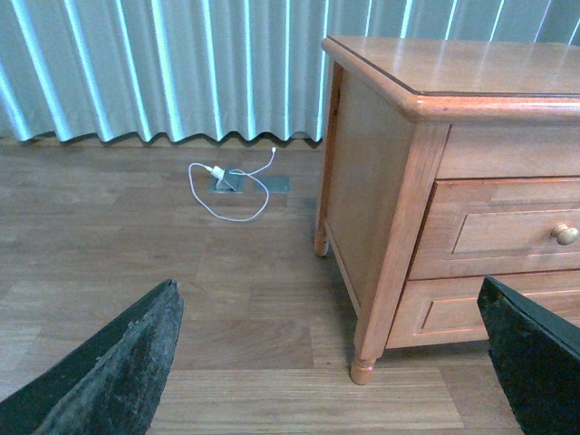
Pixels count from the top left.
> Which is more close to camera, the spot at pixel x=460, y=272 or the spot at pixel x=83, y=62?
The spot at pixel x=460, y=272
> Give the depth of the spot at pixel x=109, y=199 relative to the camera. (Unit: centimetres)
About 118cm
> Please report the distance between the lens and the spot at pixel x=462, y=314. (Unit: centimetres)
About 54cm
